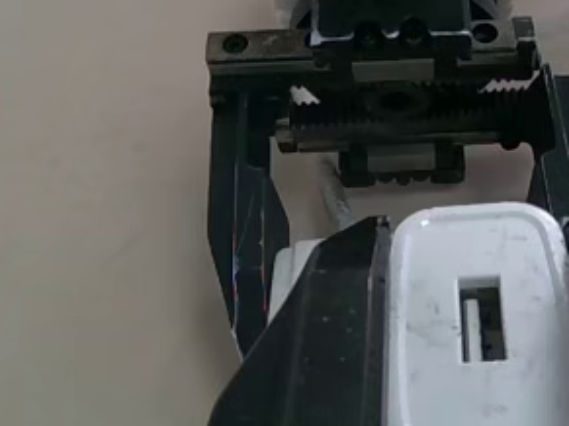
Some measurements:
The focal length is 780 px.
Q: How far are the surface at column 116, row 210 and the white charger at column 483, row 403 from each other (centimeters)?
A: 17.8cm
Q: I want to know how far the surface at column 503, row 411 is from the surface at column 446, row 344. In centimeters, please.
A: 0.9cm
Q: depth from camera for the white charger at column 483, row 403
In centimeters, please.
A: 7.5cm
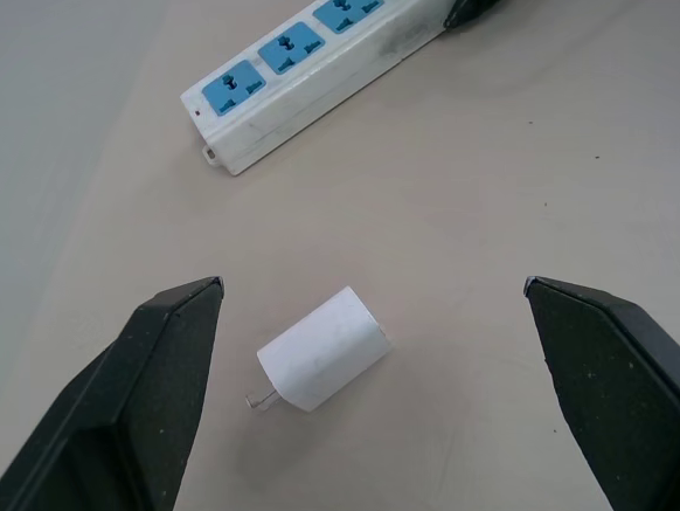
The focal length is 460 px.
Q: How far are the charger at column 325, row 347 and the surface at column 386, row 284 from each other (centimeters)?
A: 5.3cm
Q: I want to know how far the surface at column 264, row 170 is from the surface at column 300, row 467. In centimeters, please.
A: 15.9cm
Q: depth from camera for the charger at column 325, row 347
In centimeters, please.
A: 16.6cm
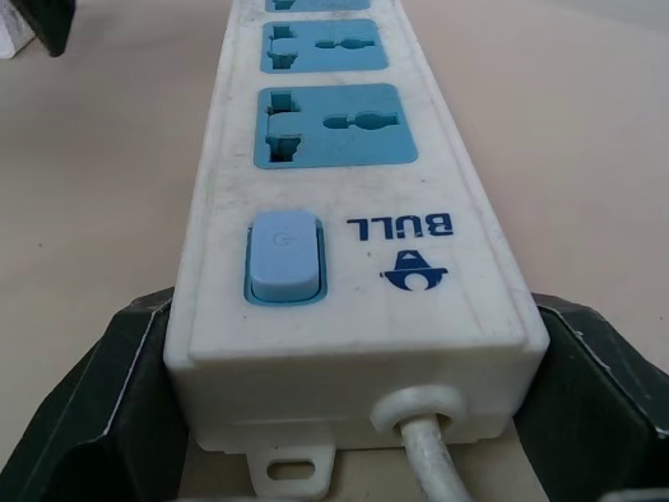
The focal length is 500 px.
Q: How far are the surface at column 222, row 66 and the surface at column 353, row 159 from each other (centimeters)?
A: 5.3cm
Q: I want to know how far the surface at column 217, row 413 is from the surface at column 382, row 404. In centimeters, please.
A: 2.5cm
Q: depth from camera for the surface at column 382, row 404
In centimeters, please.
A: 7.5cm
